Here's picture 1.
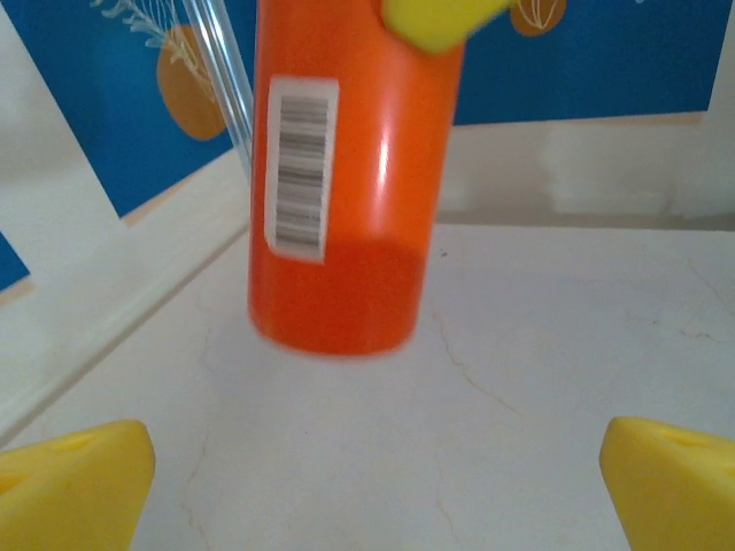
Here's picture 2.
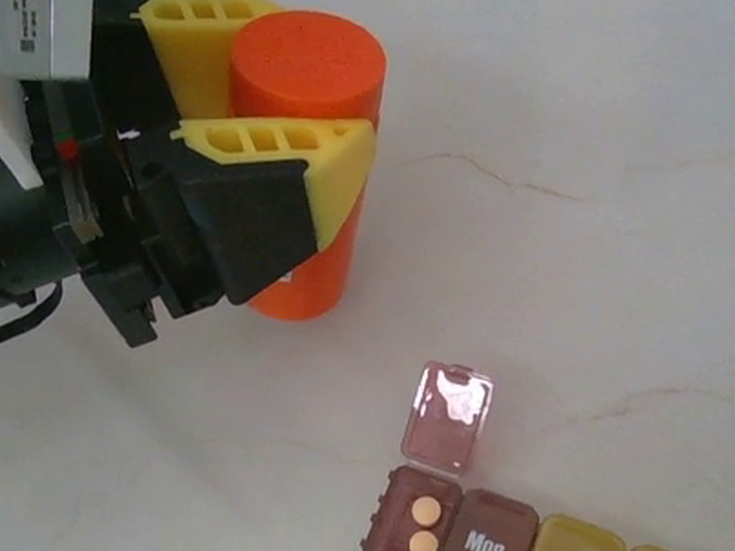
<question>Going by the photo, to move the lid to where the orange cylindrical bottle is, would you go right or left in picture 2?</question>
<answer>left</answer>
